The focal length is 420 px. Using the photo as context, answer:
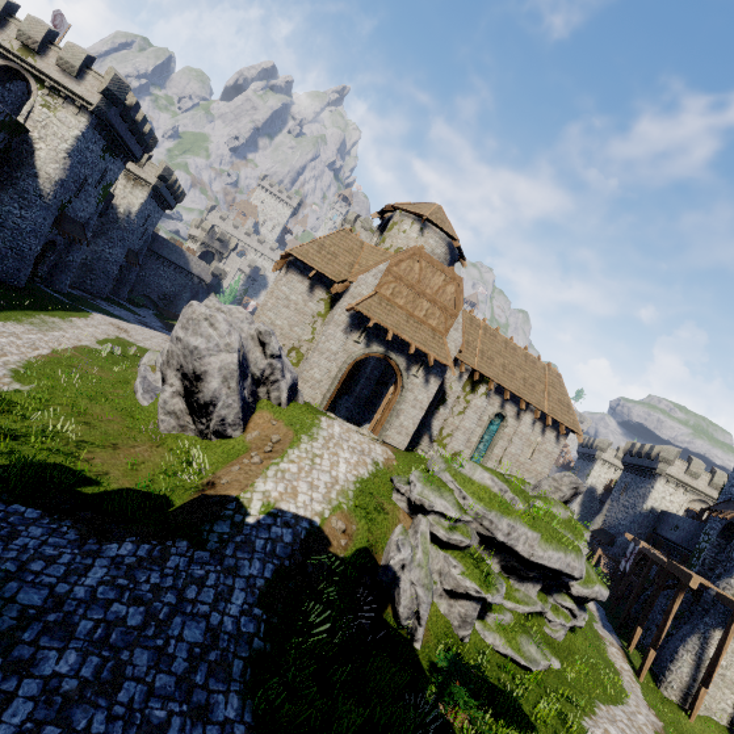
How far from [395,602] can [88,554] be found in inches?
327

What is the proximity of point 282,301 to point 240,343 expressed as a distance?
22.0 ft

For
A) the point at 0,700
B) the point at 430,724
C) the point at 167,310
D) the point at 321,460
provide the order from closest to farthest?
the point at 0,700 < the point at 430,724 < the point at 321,460 < the point at 167,310

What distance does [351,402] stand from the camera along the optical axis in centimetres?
2906

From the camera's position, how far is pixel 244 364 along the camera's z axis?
16152 mm

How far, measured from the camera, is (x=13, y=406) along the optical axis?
14.3 meters

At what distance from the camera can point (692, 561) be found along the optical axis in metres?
29.8

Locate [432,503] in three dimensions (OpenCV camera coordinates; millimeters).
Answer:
(2335, 4772, 14844)

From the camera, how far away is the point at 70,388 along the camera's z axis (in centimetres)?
1755

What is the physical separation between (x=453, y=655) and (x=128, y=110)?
133 feet

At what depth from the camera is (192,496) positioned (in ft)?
40.9

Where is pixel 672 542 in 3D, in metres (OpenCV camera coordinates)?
(29.49, 16.87, 39.92)

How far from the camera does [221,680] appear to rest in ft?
25.8

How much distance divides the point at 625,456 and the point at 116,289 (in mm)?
72001

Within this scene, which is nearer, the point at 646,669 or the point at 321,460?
the point at 321,460

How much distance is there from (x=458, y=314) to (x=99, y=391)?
16740 millimetres

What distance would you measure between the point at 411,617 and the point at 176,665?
24.1 ft

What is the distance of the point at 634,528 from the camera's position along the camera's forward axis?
46414 millimetres

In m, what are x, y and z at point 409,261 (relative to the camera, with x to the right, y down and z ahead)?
(2.08, -5.13, 20.21)

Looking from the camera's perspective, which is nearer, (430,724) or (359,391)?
(430,724)

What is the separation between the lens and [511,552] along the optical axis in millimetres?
16239

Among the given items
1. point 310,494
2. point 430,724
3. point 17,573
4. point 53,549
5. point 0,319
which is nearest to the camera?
point 17,573

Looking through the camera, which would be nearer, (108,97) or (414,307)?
(414,307)
